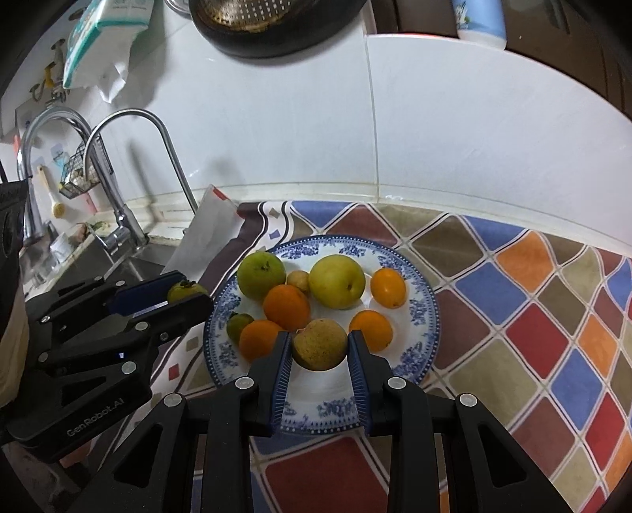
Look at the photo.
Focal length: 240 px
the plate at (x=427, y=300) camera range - 203 millimeters
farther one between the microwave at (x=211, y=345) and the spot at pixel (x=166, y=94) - can't see any microwave
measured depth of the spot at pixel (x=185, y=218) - 426 millimeters
